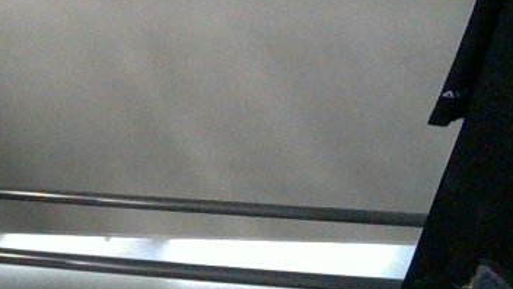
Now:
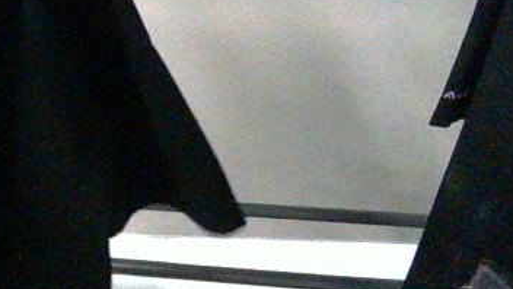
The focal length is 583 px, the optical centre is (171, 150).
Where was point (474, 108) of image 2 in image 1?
[473, 108]
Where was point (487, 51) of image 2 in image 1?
[485, 51]
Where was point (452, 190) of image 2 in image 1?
[450, 189]
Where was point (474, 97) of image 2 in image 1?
[473, 96]
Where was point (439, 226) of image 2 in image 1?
[438, 226]
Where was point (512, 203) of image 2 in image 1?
[510, 202]
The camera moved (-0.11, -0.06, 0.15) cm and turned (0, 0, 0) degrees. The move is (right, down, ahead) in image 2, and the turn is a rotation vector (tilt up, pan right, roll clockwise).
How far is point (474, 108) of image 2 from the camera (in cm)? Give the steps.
Same point in image 1: (473, 108)
Lens distortion: small
Without the rotation = (473, 108) rotated by (0, 0, 0) degrees = (473, 108)
Parallax in x = 473 - 474 = -1 px, too small to triangulate
Depth by eye ≈ 67.1 cm
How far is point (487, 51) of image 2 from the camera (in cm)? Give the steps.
Same point in image 1: (485, 51)
Lens distortion: small
Without the rotation = (485, 51) rotated by (0, 0, 0) degrees = (485, 51)
Parallax in x = 485 - 487 = -2 px, too small to triangulate
Depth by eye ≈ 65.0 cm
